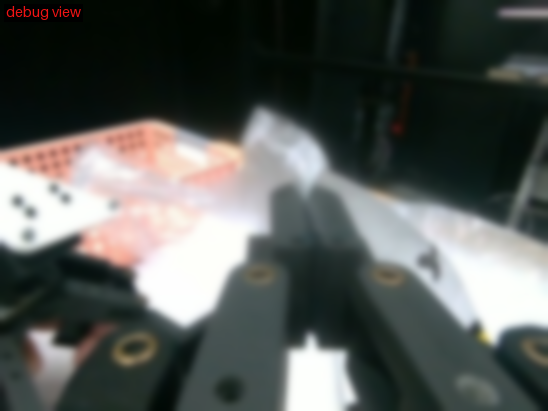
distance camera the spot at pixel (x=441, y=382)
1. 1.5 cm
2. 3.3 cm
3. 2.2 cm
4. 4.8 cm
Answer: 4.
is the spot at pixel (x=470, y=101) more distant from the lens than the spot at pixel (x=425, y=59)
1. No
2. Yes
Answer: 1.
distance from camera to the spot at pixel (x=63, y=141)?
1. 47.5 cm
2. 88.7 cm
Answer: 1.
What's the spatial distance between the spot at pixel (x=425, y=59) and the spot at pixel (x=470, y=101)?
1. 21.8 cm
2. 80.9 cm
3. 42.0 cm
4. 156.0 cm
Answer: 3.
